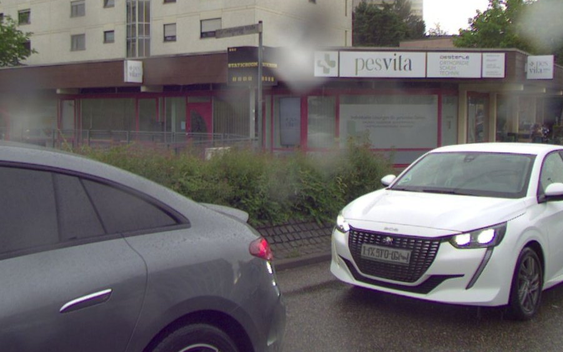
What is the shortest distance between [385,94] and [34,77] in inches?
617

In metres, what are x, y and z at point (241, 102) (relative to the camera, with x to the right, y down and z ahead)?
(-1.54, -2.67, 23.28)

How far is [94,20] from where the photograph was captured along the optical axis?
4733 cm

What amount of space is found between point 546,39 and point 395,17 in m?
30.1

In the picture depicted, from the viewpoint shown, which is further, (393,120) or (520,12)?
(520,12)

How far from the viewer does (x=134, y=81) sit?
2404 cm

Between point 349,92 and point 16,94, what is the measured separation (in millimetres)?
17317

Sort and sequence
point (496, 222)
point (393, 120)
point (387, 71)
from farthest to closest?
point (393, 120)
point (387, 71)
point (496, 222)

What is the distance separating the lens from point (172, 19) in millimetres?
43434

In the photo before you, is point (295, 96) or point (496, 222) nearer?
point (496, 222)

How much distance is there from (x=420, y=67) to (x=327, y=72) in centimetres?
316

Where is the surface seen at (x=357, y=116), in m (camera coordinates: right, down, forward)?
(2.58, -2.02, 22.29)

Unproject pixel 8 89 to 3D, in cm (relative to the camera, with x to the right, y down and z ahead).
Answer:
(-1379, -416, 2960)

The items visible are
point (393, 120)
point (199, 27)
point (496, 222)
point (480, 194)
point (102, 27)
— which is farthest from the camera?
point (102, 27)

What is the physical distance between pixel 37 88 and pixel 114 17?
754 inches

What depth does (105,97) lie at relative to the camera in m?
26.7

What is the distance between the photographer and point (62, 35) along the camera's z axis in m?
49.3

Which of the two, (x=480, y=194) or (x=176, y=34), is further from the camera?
(x=176, y=34)

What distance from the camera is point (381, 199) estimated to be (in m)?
6.08

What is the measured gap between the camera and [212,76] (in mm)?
22127

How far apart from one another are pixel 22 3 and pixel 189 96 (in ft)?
110

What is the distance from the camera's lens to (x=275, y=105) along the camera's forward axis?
74.5 feet

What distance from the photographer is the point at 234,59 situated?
16668 mm
